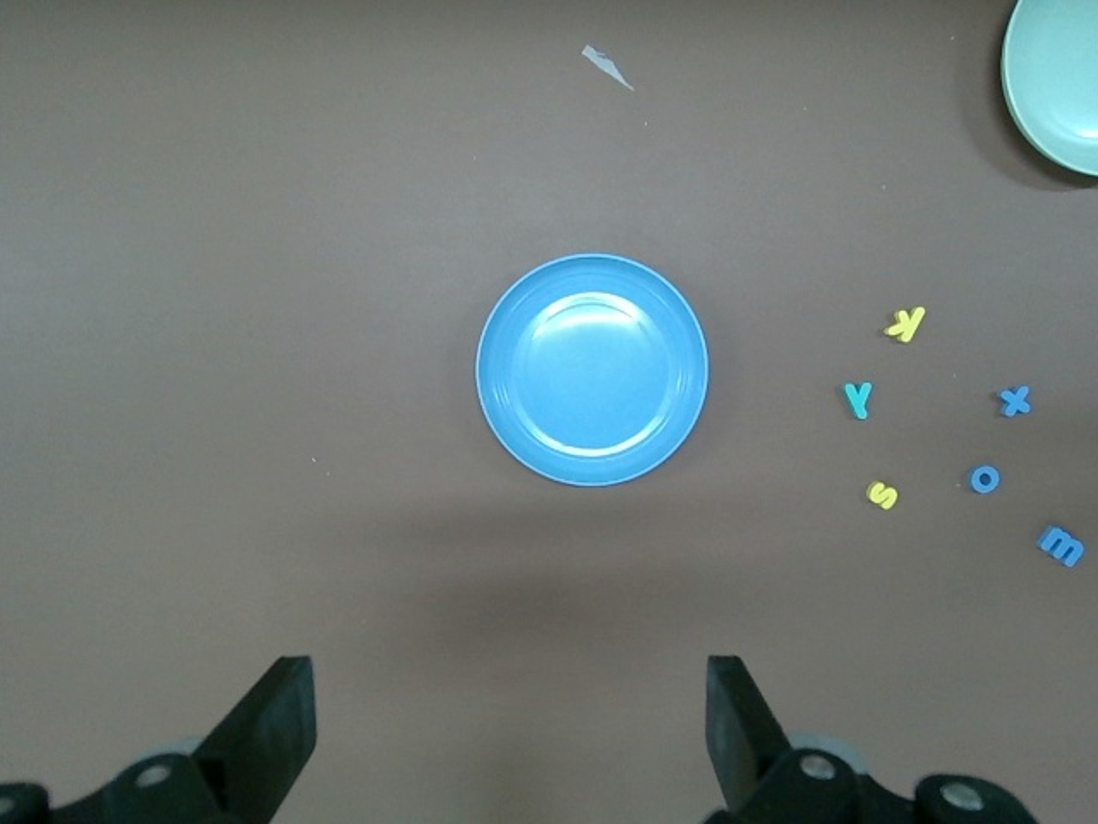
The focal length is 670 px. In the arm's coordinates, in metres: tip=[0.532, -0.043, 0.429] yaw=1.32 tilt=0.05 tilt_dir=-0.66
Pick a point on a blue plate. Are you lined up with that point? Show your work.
Blue plate: pixel (592, 361)
Where the gripper would land: (552, 427)
Error right in the image ≈ 0.036 m
Error up in the image ≈ 0.058 m
Image right, in the arm's axes = (cos(yaw), sin(yaw)) = (cos(1.32), sin(1.32)) = (0.248, 0.969)
Image up, in the arm's axes = (-sin(yaw), cos(yaw)) = (-0.969, 0.248)
Move = error right × image right + error up × image up = 0.036 × (0.248, 0.969) + 0.058 × (-0.969, 0.248) = (-0.047, 0.049) m
Goal = tip + move = (0.532, -0.043) + (-0.047, 0.049) = (0.485, 0.006) m
Length of the move = √((-0.047)² + 0.049²) = 0.068 m
Lined up (within 0.02 m)? 0.068 ≥ 0.02, so no
